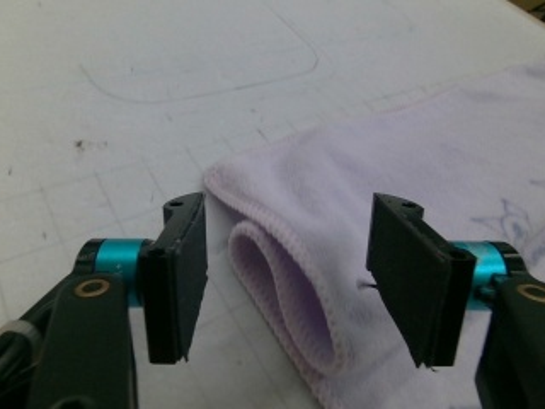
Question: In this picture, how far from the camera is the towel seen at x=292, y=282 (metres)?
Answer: Somewhere near 0.107 metres.

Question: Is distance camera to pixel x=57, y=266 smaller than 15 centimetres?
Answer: Yes

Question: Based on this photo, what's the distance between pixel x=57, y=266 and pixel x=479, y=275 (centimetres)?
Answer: I'd say 11.8 centimetres.

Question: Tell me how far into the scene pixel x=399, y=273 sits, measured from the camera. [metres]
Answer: I'd estimate 0.088 metres.

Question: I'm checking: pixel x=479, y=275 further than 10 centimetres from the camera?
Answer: No

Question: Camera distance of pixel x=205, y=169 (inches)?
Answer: Around 6.2 inches.

